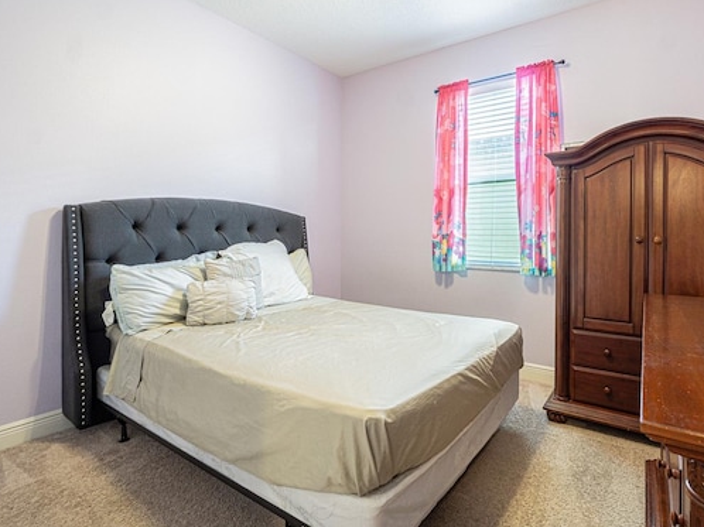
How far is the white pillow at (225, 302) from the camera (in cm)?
205.7
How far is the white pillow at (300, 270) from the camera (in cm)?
305.9
